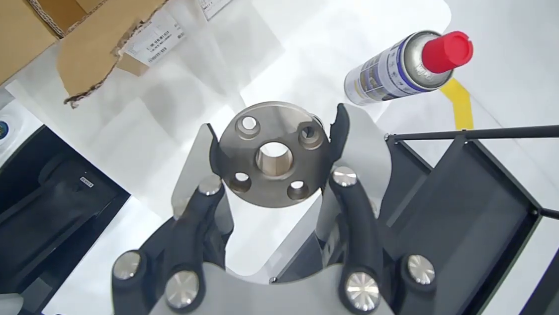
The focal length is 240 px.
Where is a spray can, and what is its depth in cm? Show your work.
Pixel: (421, 61)
Edge pixels: (394, 44), (422, 92)
Size in pixels = sqrt((422 - 394)^2 + (92 - 44)^2) = 56 px
True size ≈ 5.9 cm
Depth = focal length * true size / size in pixels = 240 * 5.9 / 56 = 25.3 cm
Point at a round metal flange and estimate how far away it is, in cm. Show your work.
Pixel: (253, 162)
Edge pixels: (274, 101), (274, 207)
Size in pixels = 207 - 101 = 106 px
True size ≈ 5.2 cm
Depth = focal length * true size / size in pixels = 240 * 5.2 / 106 = 11.8 cm
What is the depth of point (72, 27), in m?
0.21
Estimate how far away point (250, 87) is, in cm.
38.3
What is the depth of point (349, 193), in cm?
8.0
